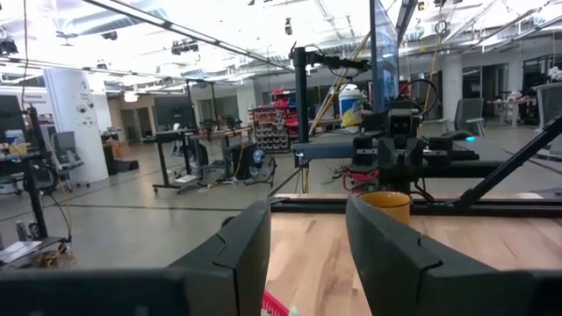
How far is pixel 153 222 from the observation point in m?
2.656

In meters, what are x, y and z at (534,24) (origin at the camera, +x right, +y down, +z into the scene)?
(3.843, -2.093, 4.321)

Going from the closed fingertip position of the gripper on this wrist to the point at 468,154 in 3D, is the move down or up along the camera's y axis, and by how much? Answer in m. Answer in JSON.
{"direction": "up", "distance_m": 0.039}

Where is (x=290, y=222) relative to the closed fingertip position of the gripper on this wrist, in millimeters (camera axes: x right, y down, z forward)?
(4, 112, 494)

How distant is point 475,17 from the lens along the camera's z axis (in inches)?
167.18

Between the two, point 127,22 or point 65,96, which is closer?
point 127,22

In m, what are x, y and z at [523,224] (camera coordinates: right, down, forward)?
(0.521, 0.138, 0.610)

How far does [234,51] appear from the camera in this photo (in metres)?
4.613

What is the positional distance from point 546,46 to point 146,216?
612.9 cm

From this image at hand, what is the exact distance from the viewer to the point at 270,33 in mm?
4554

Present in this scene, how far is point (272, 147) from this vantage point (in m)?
4.366

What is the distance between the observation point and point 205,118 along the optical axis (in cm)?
486.8

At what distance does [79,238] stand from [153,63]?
3.334 meters

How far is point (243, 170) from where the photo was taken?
420.9 cm

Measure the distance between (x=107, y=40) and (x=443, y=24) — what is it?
536.1 centimetres

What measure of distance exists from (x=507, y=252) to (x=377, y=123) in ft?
1.135

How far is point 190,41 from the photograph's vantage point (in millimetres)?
4696

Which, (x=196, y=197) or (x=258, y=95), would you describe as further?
(x=258, y=95)

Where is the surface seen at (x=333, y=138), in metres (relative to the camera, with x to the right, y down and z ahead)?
(0.219, -0.099, 1.253)

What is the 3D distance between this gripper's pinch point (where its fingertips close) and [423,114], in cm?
53.4

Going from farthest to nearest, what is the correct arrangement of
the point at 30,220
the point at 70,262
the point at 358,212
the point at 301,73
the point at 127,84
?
the point at 127,84 → the point at 30,220 → the point at 70,262 → the point at 301,73 → the point at 358,212

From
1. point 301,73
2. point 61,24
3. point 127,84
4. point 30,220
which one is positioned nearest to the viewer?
point 301,73

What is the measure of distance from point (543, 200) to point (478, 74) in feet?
16.279

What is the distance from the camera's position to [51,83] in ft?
13.772

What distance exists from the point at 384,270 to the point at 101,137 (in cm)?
575.7

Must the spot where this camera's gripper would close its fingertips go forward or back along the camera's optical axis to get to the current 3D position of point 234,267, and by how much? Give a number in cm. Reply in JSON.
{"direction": "back", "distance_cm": 5.1}

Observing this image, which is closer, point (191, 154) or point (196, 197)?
point (196, 197)
